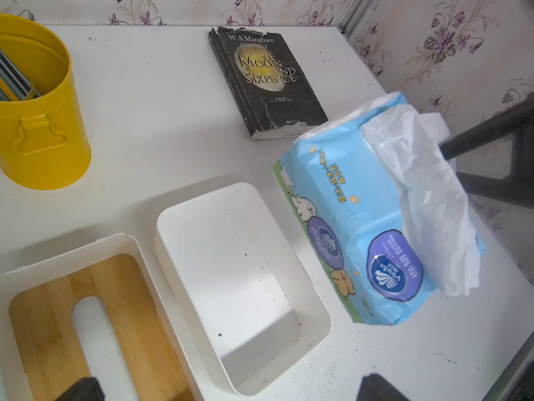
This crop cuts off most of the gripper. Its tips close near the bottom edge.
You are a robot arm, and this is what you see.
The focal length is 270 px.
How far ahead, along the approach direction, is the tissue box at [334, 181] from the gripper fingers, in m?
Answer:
0.111 metres from the fingertips.
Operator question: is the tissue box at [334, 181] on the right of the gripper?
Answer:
yes
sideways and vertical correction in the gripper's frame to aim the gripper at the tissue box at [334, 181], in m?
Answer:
You'd move 0.067 metres to the right and 0.037 metres up.
